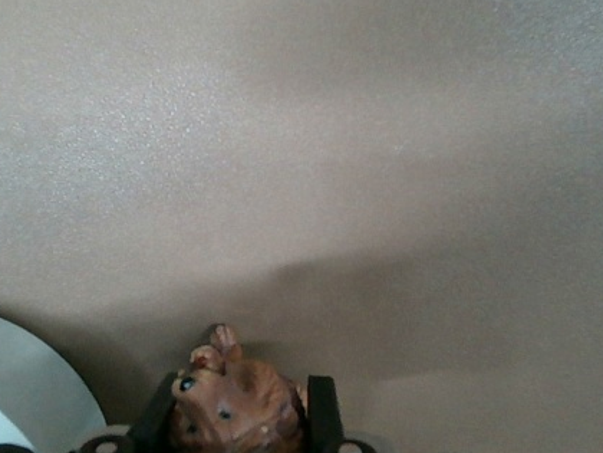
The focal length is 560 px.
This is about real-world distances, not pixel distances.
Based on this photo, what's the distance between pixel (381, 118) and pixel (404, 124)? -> around 0.7 cm
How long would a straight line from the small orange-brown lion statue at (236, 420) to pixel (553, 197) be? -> around 11.6 cm
